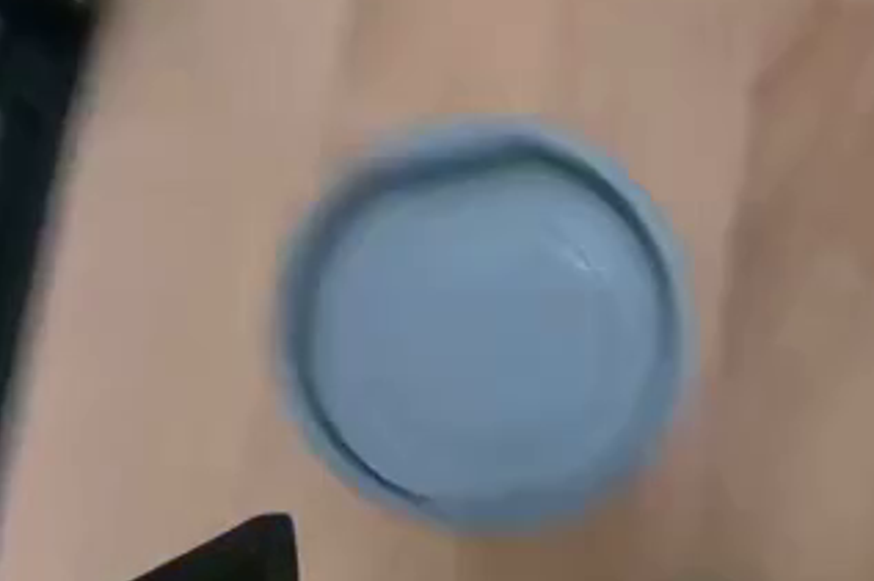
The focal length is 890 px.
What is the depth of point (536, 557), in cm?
18.6
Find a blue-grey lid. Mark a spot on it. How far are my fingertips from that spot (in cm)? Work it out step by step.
Where the fingertips would meet: pixel (618, 547), depth ≈ 10.9 cm
Blue-grey lid: pixel (489, 337), depth ≈ 13.8 cm
Ahead = object depth - fingertip depth = 13.8 - 10.9 = 2.9 cm
Right of the fingertips ≈ -1.7 cm
Down from the fingertips ≈ -2.8 cm
Distance = √(ahead² + right² + down²) = √(2.9² + (-1.7)² + (-2.8)²) = 4.4 cm
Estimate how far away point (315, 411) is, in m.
0.134
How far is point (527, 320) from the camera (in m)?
0.138
